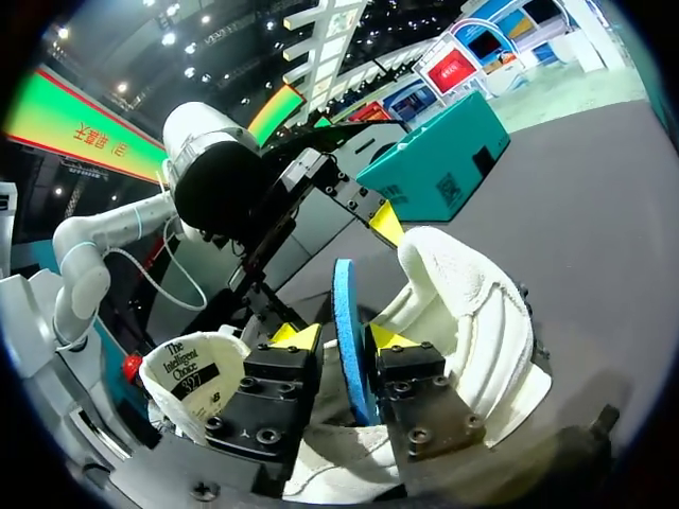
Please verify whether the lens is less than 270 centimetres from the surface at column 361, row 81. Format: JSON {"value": false}
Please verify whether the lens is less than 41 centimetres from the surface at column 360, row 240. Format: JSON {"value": false}
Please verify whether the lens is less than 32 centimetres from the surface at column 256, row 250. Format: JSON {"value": true}
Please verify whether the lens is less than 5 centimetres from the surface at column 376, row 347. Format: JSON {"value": false}
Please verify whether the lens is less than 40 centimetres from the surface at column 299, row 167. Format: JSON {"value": true}
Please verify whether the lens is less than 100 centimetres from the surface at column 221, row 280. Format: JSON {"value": false}
